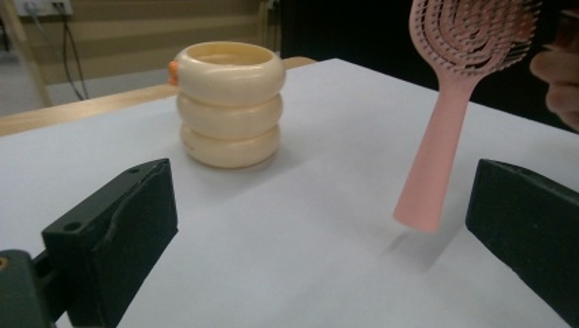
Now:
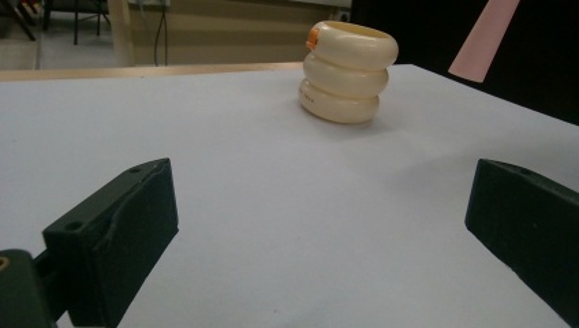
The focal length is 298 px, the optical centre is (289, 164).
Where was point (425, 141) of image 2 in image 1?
[337, 171]
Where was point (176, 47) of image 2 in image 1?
[91, 59]
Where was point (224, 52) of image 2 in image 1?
[149, 58]
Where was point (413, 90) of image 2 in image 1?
[331, 96]
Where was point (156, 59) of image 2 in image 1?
[69, 76]
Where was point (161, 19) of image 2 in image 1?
[64, 31]
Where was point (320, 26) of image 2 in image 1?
[180, 59]
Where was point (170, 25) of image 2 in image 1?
[76, 36]
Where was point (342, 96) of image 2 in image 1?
[226, 139]
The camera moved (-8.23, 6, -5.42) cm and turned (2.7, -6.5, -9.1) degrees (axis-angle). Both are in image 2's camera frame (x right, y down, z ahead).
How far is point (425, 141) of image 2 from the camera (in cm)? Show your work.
Match in image 1: (337, 171)
Lens distortion: small
With the camera's turn undone = (337, 171) rotated by (-2.7, 6.5, 9.1) degrees = (370, 196)
Shift in x = 370 - 425 = -55 px
Pixels from centre = 370 - 289 = 81 px
Depth = (focal length * move right - pixels from centre * move ahead) / shift = (298 * (-8.23) - 81 * (-5.42)) / (-55) = (-2452.54 - (-439.02)) / (-55) = -2013.52 / (-55) = 36.6 cm
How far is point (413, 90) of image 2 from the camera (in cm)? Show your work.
Match in image 1: (331, 96)
Lens distortion: small
With the camera's turn undone = (331, 96) rotated by (-2.7, 6.5, 9.1) degrees = (375, 119)
Shift in x = 375 - 413 = -38 px
Pixels from centre = 375 - 289 = 86 px
Depth = (focal length * move right - pixels from centre * move ahead) / shift = (298 * (-8.23) - 86 * (-5.42)) / (-38) = (-2452.54 - (-466.12)) / (-38) = -1986.42 / (-38) = 52.3 cm
